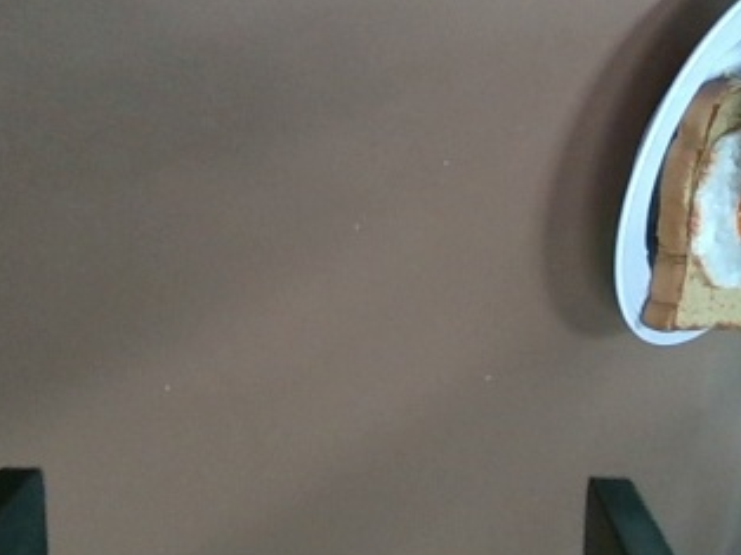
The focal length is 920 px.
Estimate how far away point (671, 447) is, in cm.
68.1
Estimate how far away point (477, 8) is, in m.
0.371
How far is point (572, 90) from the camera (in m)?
0.433
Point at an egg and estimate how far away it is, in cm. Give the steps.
Pixel: (723, 246)
Endpoints: (720, 137), (731, 287)
Apparent size = sqrt((731 - 720)**2 + (287 - 137)**2) = 150 px
Physical size ~ 8.6 cm
Distance from the camera = focal length * physical size / apparent size = 920 * 8.6 / 150 = 52.7 cm
